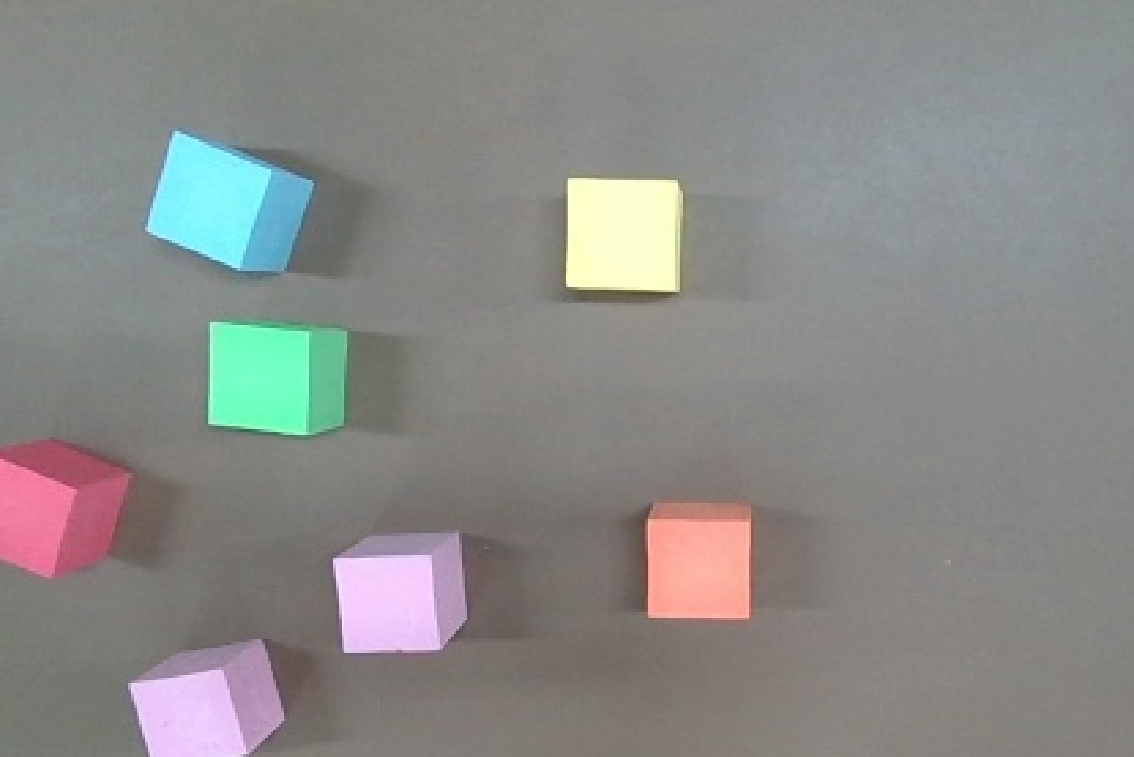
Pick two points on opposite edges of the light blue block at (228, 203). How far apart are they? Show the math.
Physical span: about 6.2 cm
Edge pixels: (210, 257), (245, 154)
Apparent span = sqrt((245 - 210)^2 + (257 - 154)^2) = 109 px
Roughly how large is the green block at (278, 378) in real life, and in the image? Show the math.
Physical span: about 7.6 cm
Edge pixels: (211, 376), (345, 380)
Apparent span = sqrt((345 - 211)^2 + (380 - 376)^2) = 134 px
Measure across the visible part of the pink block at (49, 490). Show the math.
Physical span: about 8.2 cm
Edge pixels: (25, 566), (65, 444)
Apparent span = sqrt((65 - 25)^2 + (566 - 444)^2) = 128 px
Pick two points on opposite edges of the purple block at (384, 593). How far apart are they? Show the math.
Physical span: about 7.4 cm
Edge pixels: (340, 593), (463, 593)
Apparent span = 463 - 340 = 123 px
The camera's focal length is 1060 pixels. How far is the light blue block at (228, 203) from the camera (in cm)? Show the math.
Depth = focal length * physical span / apparent span = 1060 * 6.2 / 109 = 60.3 cm
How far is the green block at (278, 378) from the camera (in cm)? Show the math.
Depth = focal length * physical span / apparent span = 1060 * 7.6 / 134 = 60.1 cm
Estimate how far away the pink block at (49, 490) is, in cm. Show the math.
Depth = focal length * physical span / apparent span = 1060 * 8.2 / 128 = 67.9 cm
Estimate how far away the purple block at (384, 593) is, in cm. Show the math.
Depth = focal length * physical span / apparent span = 1060 * 7.4 / 123 = 63.8 cm
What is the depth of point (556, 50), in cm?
62.9
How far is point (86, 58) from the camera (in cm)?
63.9
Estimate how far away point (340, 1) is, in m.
0.63
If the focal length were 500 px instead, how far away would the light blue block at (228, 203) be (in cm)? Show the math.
Depth = focal length * physical span / apparent span = 500 * 6.2 / 109 = 28.4 cm
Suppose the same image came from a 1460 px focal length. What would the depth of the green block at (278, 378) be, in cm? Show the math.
Depth = focal length * physical span / apparent span = 1460 * 7.6 / 134 = 82.8 cm
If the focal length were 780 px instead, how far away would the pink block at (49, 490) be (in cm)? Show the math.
Depth = focal length * physical span / apparent span = 780 * 8.2 / 128 = 50.0 cm
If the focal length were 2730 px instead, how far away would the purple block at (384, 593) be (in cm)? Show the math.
Depth = focal length * physical span / apparent span = 2730 * 7.4 / 123 = 164.2 cm
